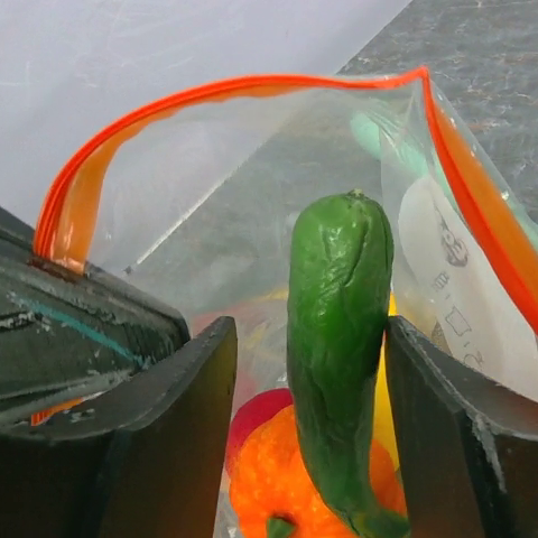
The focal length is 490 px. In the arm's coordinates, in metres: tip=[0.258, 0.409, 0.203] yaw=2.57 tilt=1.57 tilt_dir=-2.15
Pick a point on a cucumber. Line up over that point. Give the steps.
Cucumber: at (343, 241)
Spot straight below the gripper: (464, 483)
Error right in the picture ≈ 0.025 m (measured in the arm's xy plane; from this camera angle, the point appears left of the landing spot)
Error up in the picture ≈ -0.003 m
Picture right, in the arm's axes = (cos(yaw), sin(yaw)) = (cos(2.57), sin(2.57)) = (-0.841, 0.541)
Picture up, in the arm's axes = (-sin(yaw), cos(yaw)) = (-0.541, -0.841)
Move = error right × picture right + error up × picture up = 0.025 × (-0.841, 0.541) + (-0.003) × (-0.541, -0.841) = (-0.019, 0.016) m
Goal = tip + move = (0.258, 0.409) + (-0.019, 0.016) = (0.239, 0.425) m
Distance to move = √((-0.019)² + 0.016²) = 0.025 m
Lined up before moving (within 0.02 m)? 0.025 ≥ 0.02, so no
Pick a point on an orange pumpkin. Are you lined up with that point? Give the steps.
Orange pumpkin: at (274, 495)
Spot straight below the gripper: (464, 483)
Error right in the picture ≈ -0.062 m
Error up in the picture ≈ -0.024 m
Picture right, in the arm's axes = (cos(yaw), sin(yaw)) = (cos(2.57), sin(2.57)) = (-0.841, 0.541)
Picture up, in the arm's axes = (-sin(yaw), cos(yaw)) = (-0.541, -0.841)
Move = error right × picture right + error up × picture up = -0.062 × (-0.841, 0.541) + (-0.024) × (-0.541, -0.841) = (0.065, -0.013) m
Goal = tip + move = (0.258, 0.409) + (0.065, -0.013) = (0.323, 0.396) m
Distance to move = √(0.065² + (-0.013)²) = 0.066 m
Lined up (within 0.02 m)? 0.066 ≥ 0.02, so no
